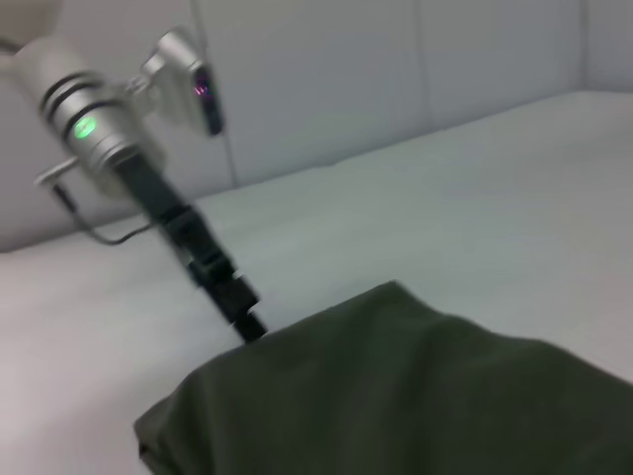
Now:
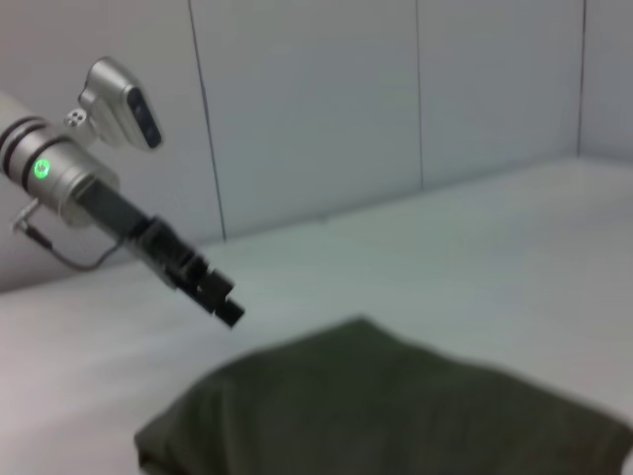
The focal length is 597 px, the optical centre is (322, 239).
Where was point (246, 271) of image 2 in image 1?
[259, 215]
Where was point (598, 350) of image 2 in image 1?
[608, 266]
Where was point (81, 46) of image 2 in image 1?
out of view
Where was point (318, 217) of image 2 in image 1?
[325, 162]
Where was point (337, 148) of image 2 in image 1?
[341, 91]
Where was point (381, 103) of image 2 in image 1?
[383, 43]
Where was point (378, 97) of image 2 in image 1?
[380, 37]
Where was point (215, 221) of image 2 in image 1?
[223, 169]
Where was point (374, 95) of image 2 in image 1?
[376, 35]
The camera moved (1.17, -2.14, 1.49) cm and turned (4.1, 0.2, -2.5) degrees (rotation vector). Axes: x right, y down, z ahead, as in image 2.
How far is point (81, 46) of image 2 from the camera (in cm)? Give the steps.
In image 1: out of view, so can't triangulate
Depth ≈ 80.1 cm
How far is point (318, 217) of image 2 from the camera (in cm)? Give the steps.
In image 1: (325, 162)
Lens distortion: small
Without the rotation = (325, 162) rotated by (-4.1, -0.2, 2.5) degrees = (325, 205)
Parallax in y = 205 - 217 = -12 px
Pixels from centre = 205 - 239 = -34 px
Depth = (focal length · move down - pixels from centre · move ahead) / parallax = (597 · (-2.14) - (-34) · 1.49) / (-12) = (-1277.58 - (-50.66)) / (-12) = -1226.92 / (-12) = 102.2 cm
